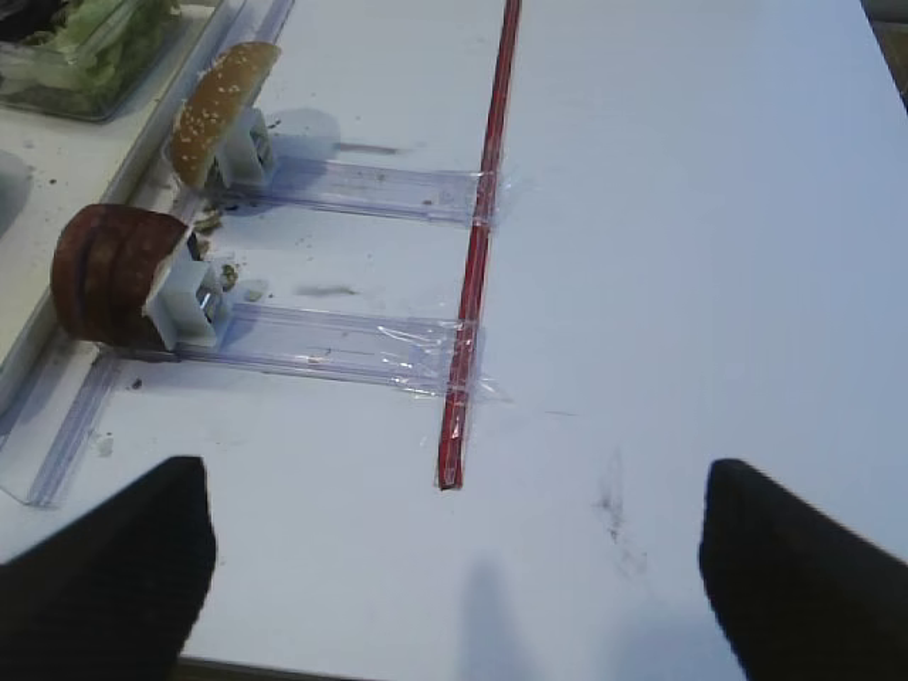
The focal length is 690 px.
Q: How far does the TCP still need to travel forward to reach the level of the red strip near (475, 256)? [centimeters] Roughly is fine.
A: approx. 26 cm
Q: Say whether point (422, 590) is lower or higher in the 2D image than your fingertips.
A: lower
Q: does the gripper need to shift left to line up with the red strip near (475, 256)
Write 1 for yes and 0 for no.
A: 0
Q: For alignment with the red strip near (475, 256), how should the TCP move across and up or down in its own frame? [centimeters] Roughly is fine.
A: 1 cm to the right and 3 cm down
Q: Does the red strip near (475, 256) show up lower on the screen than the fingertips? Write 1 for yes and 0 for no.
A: 0
